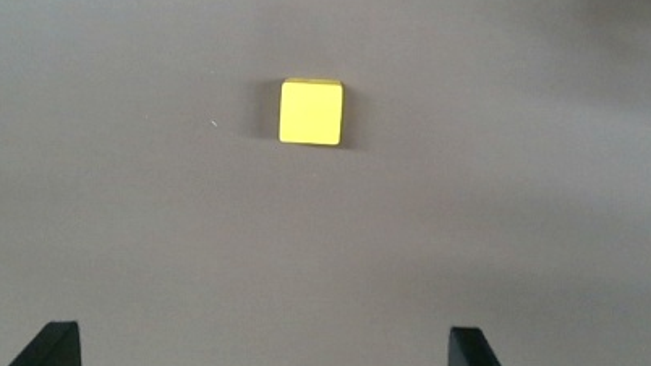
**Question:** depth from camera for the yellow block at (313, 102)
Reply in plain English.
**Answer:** About 51.2 cm.

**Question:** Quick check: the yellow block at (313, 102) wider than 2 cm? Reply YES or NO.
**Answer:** YES

